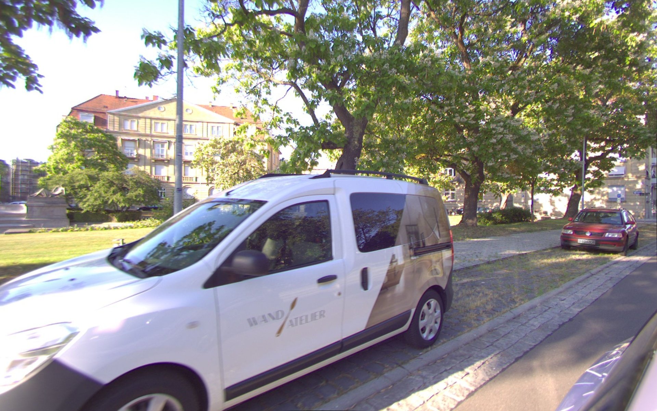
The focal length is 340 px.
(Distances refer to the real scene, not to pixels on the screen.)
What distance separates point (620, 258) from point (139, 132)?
71.3 metres

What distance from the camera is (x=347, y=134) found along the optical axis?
11063mm

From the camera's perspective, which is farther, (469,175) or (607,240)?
(469,175)

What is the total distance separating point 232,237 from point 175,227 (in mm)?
609

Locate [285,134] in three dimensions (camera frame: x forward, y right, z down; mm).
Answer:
(14047, -1607, -2650)

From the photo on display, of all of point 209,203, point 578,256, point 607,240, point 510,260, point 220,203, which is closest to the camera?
point 220,203

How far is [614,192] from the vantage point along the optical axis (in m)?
47.8

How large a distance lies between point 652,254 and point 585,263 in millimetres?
4119

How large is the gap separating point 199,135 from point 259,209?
71.0 m

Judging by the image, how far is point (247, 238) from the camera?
12.7ft

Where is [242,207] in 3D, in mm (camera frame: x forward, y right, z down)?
(2462, -590, 37)

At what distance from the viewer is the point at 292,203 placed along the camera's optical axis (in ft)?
8.63

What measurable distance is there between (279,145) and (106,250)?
41.2 ft

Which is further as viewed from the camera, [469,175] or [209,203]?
[469,175]

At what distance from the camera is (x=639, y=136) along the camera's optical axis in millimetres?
27846

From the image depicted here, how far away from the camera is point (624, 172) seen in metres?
53.5

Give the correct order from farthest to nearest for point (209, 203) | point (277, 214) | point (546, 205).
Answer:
1. point (546, 205)
2. point (209, 203)
3. point (277, 214)

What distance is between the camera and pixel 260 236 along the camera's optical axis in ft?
12.5

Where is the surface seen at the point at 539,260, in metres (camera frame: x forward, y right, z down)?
(8.96, 5.69, 1.48)

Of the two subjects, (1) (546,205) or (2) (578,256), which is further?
(1) (546,205)

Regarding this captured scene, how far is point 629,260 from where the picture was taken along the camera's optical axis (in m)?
9.37

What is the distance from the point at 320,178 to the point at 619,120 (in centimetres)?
3306

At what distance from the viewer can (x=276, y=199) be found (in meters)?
2.55
